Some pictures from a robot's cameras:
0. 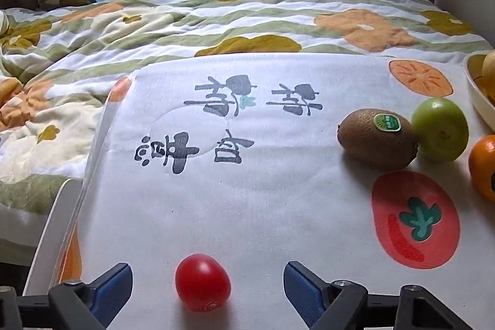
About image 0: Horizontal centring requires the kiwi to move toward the left.
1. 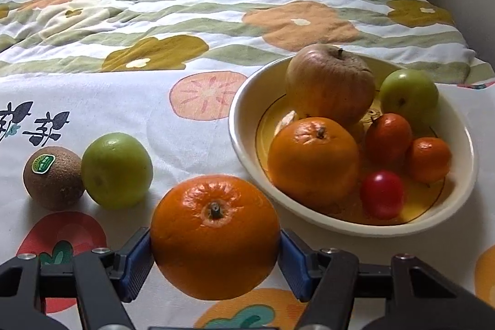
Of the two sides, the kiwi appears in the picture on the left.
